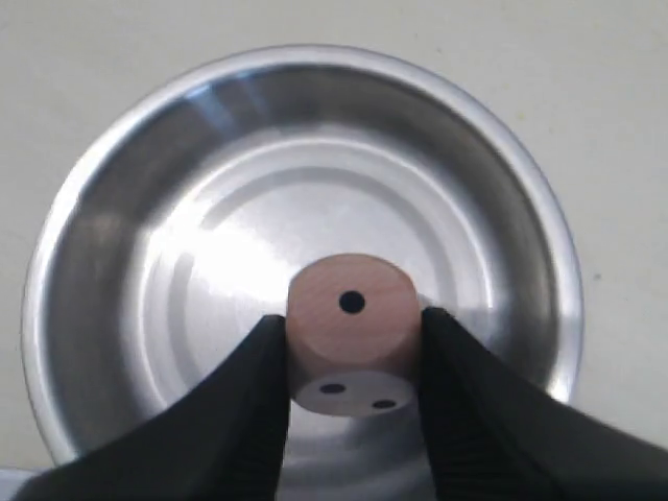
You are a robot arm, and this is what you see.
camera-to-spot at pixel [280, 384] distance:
11 cm
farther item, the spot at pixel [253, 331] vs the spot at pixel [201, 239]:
the spot at pixel [201, 239]
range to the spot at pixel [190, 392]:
8 cm
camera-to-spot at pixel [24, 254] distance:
22 cm
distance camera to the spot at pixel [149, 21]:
24 cm
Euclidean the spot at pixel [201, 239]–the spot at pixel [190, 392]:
14 cm
